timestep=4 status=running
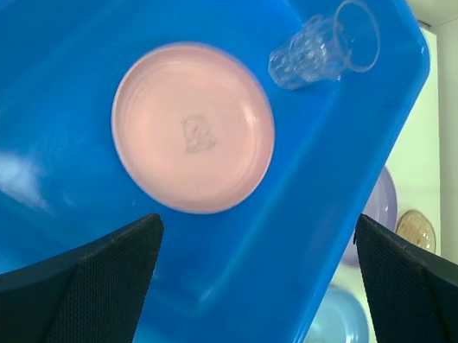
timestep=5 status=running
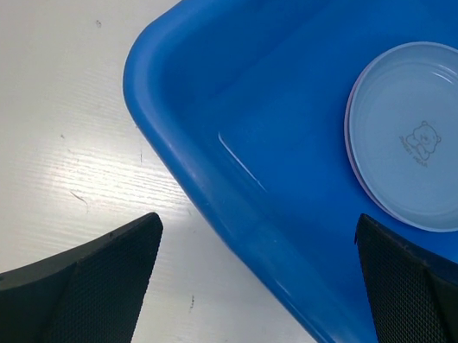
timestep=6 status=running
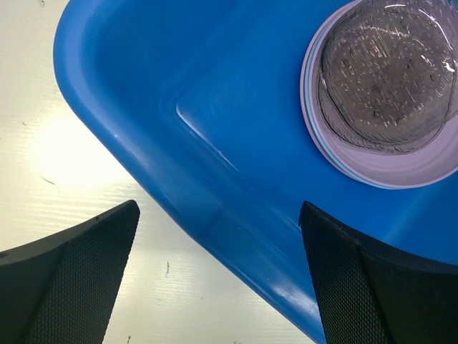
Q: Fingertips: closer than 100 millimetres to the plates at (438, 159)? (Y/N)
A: N
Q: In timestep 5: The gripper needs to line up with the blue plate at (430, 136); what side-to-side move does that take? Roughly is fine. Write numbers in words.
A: One hundred seventy-nine millimetres to the right
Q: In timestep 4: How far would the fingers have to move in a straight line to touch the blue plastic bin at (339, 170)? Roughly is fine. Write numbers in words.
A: Two hundred ninety-nine millimetres
